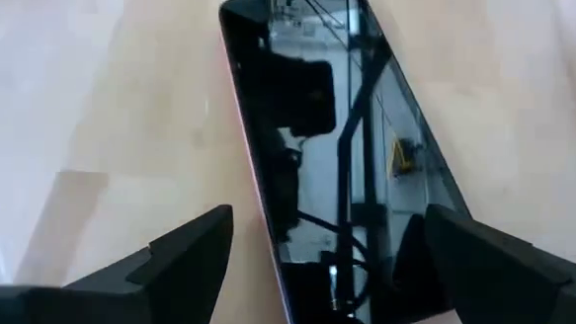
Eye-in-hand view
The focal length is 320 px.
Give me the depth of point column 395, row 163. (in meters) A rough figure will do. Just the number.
0.12

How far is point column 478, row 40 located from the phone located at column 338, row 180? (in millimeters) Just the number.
111

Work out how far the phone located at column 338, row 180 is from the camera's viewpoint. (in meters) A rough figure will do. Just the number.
0.11

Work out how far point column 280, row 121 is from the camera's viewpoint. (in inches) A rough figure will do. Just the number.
5

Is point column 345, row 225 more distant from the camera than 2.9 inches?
yes

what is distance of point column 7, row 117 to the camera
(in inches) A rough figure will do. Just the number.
5

